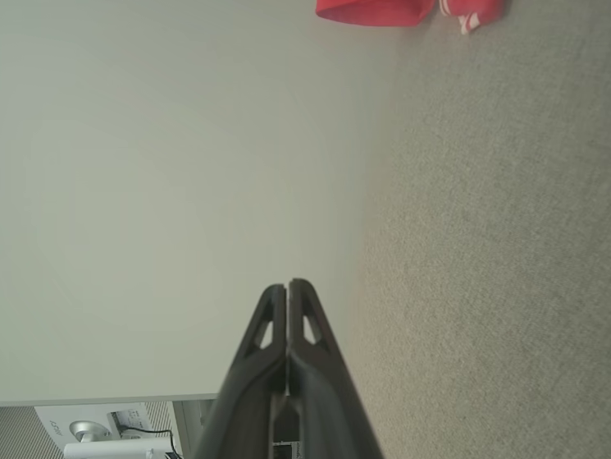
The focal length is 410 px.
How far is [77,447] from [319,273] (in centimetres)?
104.7

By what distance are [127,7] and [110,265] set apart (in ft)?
1.59

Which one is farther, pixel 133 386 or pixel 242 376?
pixel 133 386

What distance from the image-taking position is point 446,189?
263 millimetres

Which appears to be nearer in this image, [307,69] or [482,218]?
[482,218]

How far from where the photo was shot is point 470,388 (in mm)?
235

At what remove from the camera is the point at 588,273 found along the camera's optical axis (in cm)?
15.7

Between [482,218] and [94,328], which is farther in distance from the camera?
[94,328]

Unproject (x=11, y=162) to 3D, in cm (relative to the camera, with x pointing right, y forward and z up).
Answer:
(-53.4, 71.1, 12.2)

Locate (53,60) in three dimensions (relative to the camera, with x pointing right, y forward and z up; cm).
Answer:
(-41.3, 65.8, 27.7)

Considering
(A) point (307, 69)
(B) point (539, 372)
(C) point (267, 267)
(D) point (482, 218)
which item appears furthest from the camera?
(C) point (267, 267)

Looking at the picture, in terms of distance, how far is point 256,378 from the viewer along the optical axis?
76 millimetres

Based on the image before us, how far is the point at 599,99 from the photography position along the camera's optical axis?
154mm

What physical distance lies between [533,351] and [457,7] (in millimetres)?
181

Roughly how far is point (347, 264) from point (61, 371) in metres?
0.74

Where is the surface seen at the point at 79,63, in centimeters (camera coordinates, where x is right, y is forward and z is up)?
(-37.4, 66.7, 27.4)

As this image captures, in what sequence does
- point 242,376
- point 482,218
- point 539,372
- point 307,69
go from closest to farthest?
point 242,376
point 539,372
point 482,218
point 307,69

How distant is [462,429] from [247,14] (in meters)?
0.66

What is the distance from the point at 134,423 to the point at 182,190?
94.3 centimetres

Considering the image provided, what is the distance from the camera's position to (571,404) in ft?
0.54

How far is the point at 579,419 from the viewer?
0.16 metres

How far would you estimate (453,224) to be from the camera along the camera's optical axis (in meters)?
0.25

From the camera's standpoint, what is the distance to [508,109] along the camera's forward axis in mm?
204
